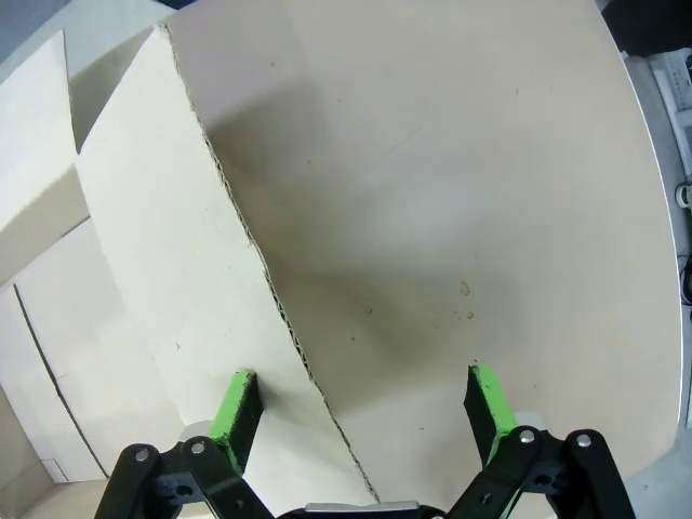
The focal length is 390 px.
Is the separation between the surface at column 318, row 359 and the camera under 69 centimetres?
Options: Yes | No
Yes
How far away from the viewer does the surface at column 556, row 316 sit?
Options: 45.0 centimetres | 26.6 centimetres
26.6 centimetres
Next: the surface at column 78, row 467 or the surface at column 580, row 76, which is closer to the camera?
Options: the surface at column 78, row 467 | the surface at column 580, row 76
the surface at column 580, row 76
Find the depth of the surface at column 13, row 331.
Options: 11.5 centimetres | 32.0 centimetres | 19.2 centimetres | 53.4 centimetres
32.0 centimetres
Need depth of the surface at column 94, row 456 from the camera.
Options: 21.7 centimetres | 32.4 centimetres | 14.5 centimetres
32.4 centimetres
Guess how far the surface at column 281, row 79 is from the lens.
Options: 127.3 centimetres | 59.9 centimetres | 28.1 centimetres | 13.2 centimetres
28.1 centimetres
